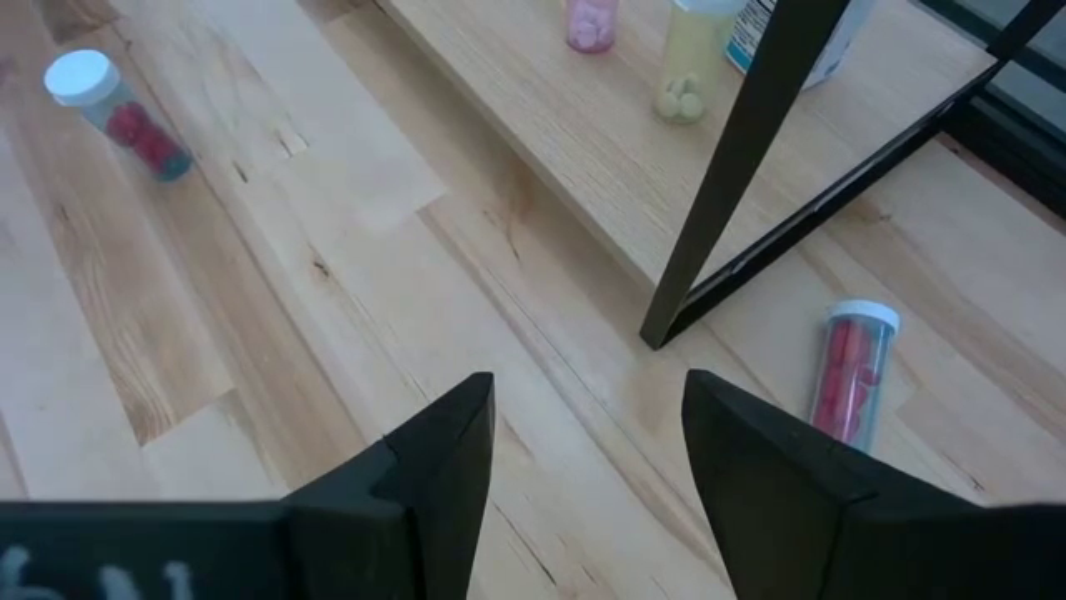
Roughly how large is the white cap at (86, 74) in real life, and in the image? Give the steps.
True size ≈ 2.7 cm
Edge pixels: (51, 93), (110, 63)
Size in the image = √((110 - 51)² + (93 - 63)²) = 66 px
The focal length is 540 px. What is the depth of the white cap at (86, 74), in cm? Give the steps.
Distance = focal length × true size / size in the image = 540 × 2.7 / 66 = 22.1 cm
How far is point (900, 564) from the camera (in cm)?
4.9
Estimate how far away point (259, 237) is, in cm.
26.6
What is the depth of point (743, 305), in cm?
24.6
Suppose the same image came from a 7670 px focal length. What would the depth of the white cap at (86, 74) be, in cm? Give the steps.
Distance = focal length × true size / size in the image = 7670 × 2.7 / 66 = 313.8 cm
